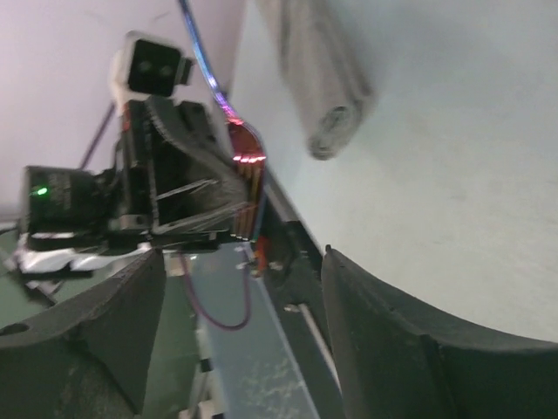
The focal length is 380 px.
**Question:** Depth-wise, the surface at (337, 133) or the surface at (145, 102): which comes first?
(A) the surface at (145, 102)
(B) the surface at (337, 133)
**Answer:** A

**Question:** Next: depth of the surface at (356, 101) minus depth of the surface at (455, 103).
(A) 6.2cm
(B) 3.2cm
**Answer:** A

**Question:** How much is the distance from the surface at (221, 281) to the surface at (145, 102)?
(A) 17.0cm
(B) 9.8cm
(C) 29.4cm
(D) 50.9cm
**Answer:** D

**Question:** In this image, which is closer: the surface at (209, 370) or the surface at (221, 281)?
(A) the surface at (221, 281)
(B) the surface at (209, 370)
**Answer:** A

